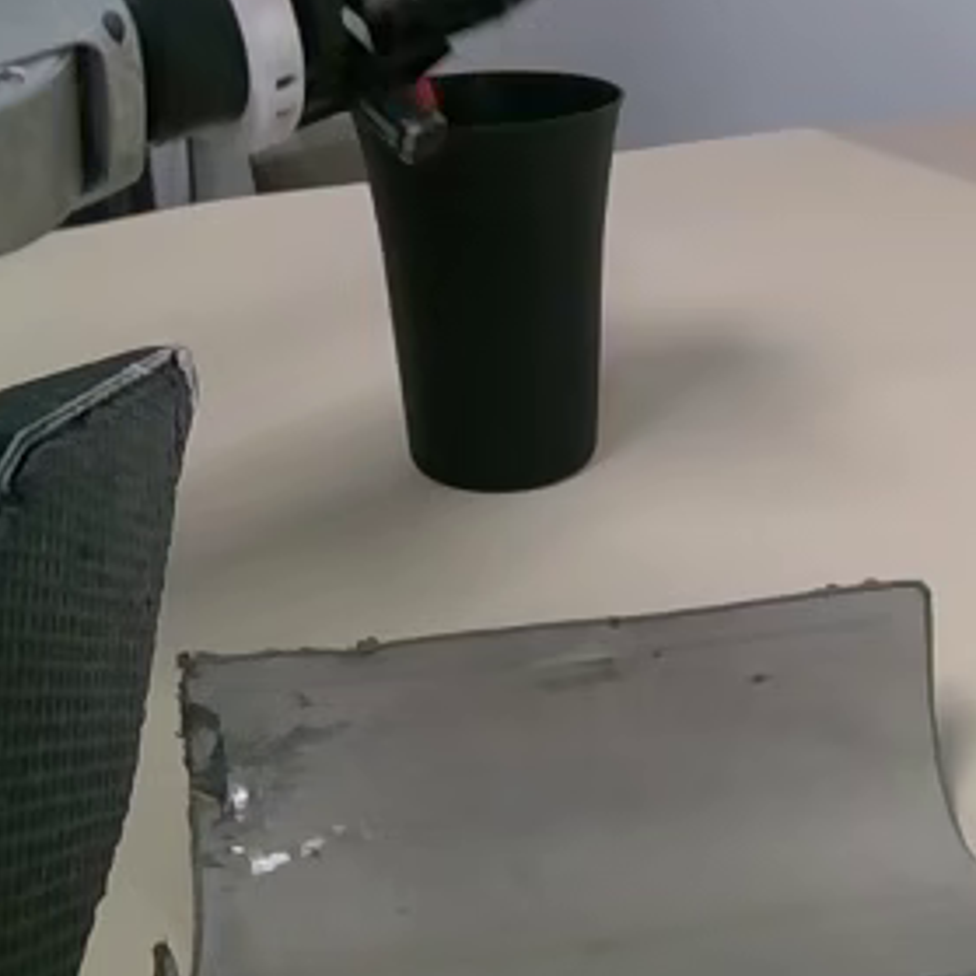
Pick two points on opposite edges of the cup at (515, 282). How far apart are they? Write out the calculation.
Physical size ≈ 6.3 cm
Opposite edges: (386, 273), (599, 288)
Apparent size = √((599 − 386)² + (288 − 273)²) = 214 px
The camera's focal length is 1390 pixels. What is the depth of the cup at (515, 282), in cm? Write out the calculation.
Depth = focal length × physical size / apparent size = 1390 × 6.3 / 214 = 40.9 cm
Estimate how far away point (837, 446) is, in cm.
43.8
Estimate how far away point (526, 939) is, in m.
0.24
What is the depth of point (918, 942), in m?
0.24
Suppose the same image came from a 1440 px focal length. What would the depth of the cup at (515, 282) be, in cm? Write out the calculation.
Depth = focal length × physical size / apparent size = 1440 × 6.3 / 214 = 42.4 cm
